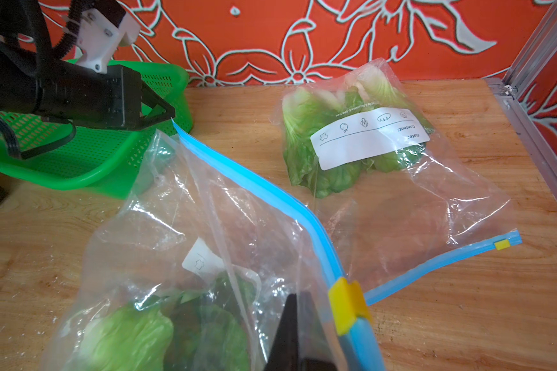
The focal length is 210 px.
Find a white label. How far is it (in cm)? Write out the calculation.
Position in the image: (375, 132)
Edges: (314, 149), (417, 120)
Size in pixels = √((417 − 314)² + (149 − 120)²) = 107 px
True size ≈ 14.0 cm
Distance = focal length × true size ÷ size in pixels = 210 × 14.0 ÷ 107 = 27.5 cm
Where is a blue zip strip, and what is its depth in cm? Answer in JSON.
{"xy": [467, 252], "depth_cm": 26.2}
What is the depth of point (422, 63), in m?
0.478
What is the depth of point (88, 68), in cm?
24.2
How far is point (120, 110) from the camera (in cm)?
25.1
